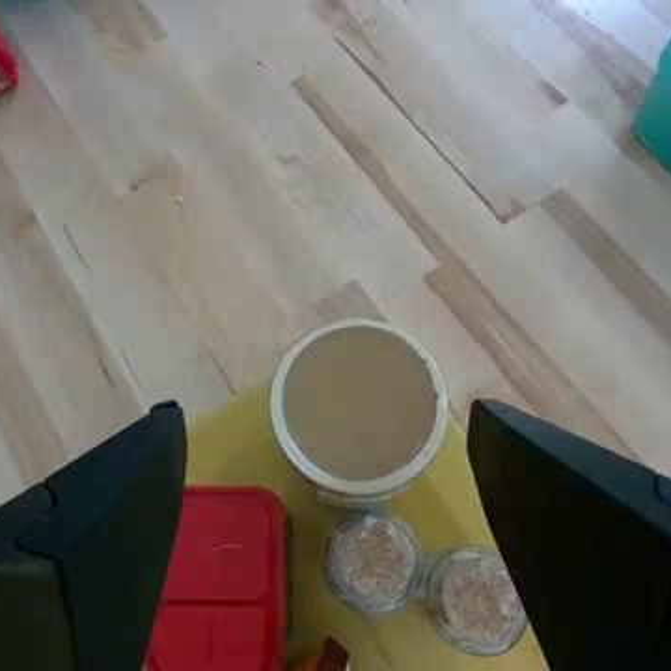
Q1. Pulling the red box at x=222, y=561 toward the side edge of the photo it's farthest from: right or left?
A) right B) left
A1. A

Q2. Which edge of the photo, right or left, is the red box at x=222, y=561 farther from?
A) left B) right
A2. B

